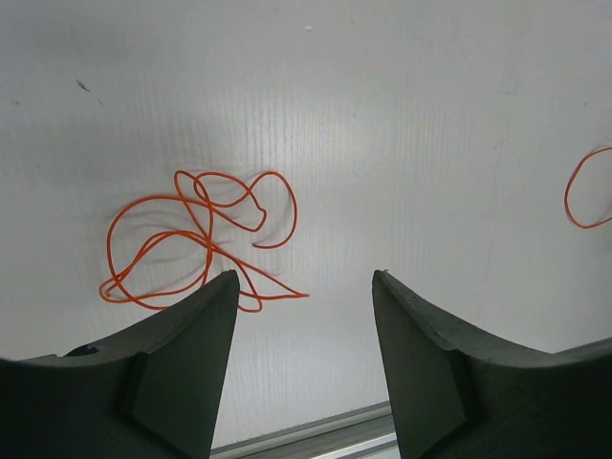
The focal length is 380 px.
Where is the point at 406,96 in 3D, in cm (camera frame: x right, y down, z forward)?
(7.0, -9.9, 26.5)

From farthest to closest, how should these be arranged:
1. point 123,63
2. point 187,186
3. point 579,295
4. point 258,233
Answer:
point 579,295 → point 258,233 → point 187,186 → point 123,63

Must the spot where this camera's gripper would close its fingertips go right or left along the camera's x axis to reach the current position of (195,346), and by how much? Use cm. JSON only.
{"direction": "left", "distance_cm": 2.7}

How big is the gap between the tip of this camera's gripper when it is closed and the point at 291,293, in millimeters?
134

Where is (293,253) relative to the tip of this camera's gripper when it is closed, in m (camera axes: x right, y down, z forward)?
(-0.009, -0.004, 0.122)

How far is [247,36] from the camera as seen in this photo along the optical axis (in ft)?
0.726

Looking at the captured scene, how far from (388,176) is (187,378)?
0.223 metres

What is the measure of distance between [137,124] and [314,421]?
27.1cm

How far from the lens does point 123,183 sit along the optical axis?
22.3cm

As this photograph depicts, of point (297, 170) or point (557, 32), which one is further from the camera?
point (557, 32)

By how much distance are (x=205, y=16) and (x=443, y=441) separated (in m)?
0.232

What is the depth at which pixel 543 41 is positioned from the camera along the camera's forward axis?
28.8 cm

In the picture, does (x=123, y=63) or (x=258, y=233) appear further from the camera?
(x=258, y=233)

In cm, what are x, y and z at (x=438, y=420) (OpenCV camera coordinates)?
(2.6, 3.7, 7.4)

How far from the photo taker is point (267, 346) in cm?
28.7

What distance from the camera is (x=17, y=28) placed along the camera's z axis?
0.615ft

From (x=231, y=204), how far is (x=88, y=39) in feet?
0.387

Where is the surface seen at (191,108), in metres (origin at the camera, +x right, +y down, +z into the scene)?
(-0.069, -0.076, 0.223)

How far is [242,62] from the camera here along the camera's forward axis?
225 mm

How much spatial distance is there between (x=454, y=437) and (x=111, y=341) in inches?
2.80

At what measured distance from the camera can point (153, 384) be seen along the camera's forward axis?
0.070 m

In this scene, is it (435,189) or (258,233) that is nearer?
(258,233)

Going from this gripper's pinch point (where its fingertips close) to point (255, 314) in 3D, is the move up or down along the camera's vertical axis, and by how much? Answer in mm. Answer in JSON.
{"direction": "down", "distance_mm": 41}

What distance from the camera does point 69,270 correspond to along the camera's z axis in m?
0.227

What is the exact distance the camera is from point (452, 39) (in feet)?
0.864

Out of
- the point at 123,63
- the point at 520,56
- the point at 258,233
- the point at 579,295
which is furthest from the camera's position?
the point at 579,295

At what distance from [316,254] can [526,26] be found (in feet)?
0.765
